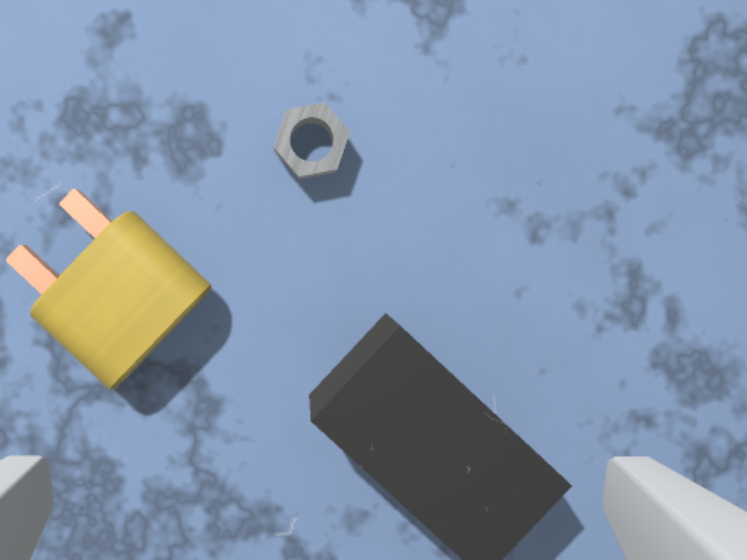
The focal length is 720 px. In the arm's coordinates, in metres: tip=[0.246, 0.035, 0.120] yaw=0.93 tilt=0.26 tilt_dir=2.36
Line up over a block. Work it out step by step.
Block: pixel (434, 446)
Where the gripper would land: (313, 372)
Gap right in the picture: about 0.031 m
Gap up in the picture: about -0.013 m
Picture right, in the arm's axes = (cos(yaw), sin(yaw)) = (cos(0.93), sin(0.93)) = (0.598, 0.802)
Picture up, in the arm's axes = (-sin(yaw), cos(yaw)) = (-0.802, 0.598)
Move = gap right * picture right + gap up * picture up = 0.031 * (0.598, 0.802) + (-0.013) * (-0.802, 0.598) = (0.029, 0.017) m
New position = tip + move = (0.246, 0.035) + (0.029, 0.017) = (0.275, 0.052) m
Length of the move = sqrt(0.029^2 + 0.017^2) = 0.034 m
Lined up to begin with (within 0.02 m)? 0.034 >= 0.02, so no
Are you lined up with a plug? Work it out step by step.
Plug: pixel (111, 291)
Where the gripper would land: (313, 372)
Gap right in the picture: about -0.056 m
Gap up in the picture: about 0.026 m
Picture right, in the arm's axes = (cos(yaw), sin(yaw)) = (cos(0.93), sin(0.93)) = (0.598, 0.802)
Picture up, in the arm's axes = (-sin(yaw), cos(yaw)) = (-0.802, 0.598)
Move = gap right * picture right + gap up * picture up = -0.056 * (0.598, 0.802) + 0.026 * (-0.802, 0.598) = (-0.054, -0.029) m
New position = tip + move = (0.246, 0.035) + (-0.054, -0.029) = (0.192, 0.006) m
Length of the move = sqrt((-0.054)^2 + (-0.029)^2) = 0.061 m
Lined up (within 0.02 m)? 0.061 >= 0.02, so no
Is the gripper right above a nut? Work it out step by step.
Nut: pixel (321, 119)
Where the gripper would land: (313, 372)
Gap right in the picture: about 0.002 m
Gap up in the picture: about 0.074 m
Picture right, in the arm's axes = (cos(yaw), sin(yaw)) = (cos(0.93), sin(0.93)) = (0.598, 0.802)
Picture up, in the arm's axes = (-sin(yaw), cos(yaw)) = (-0.802, 0.598)
Move = gap right * picture right + gap up * picture up = 0.002 * (0.598, 0.802) + 0.074 * (-0.802, 0.598) = (-0.058, 0.046) m
New position = tip + move = (0.246, 0.035) + (-0.058, 0.046) = (0.188, 0.081) m
Length of the move = sqrt((-0.058)^2 + 0.046^2) = 0.074 m
Lined up (within 0.02 m)? 0.074 >= 0.02, so no
